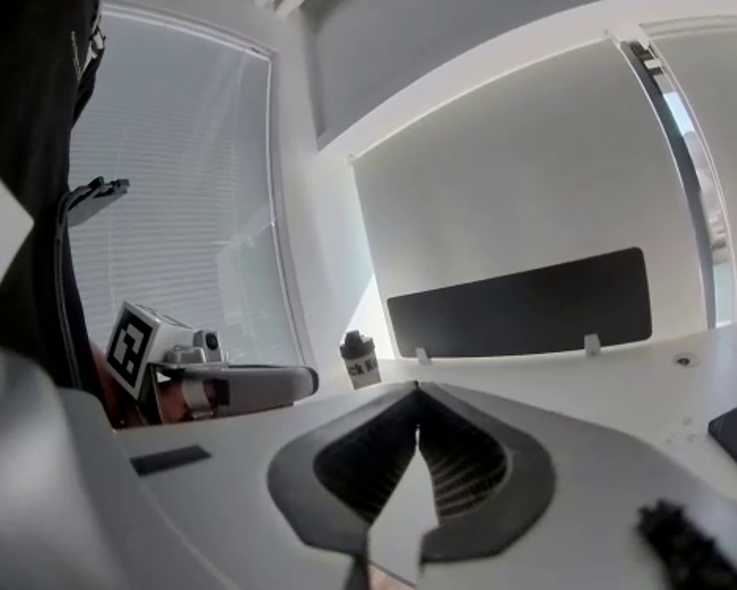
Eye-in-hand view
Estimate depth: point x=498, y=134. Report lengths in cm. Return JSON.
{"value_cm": 63.9}

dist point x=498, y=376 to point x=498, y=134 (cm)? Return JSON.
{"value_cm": 81.5}

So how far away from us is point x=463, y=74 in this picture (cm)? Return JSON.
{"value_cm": 60.4}

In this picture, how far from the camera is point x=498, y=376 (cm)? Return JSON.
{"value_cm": 56.1}

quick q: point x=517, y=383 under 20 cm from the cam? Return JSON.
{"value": false}

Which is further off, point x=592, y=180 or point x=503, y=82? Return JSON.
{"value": "point x=503, y=82"}

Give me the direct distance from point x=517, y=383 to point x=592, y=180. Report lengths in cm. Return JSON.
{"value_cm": 66.7}

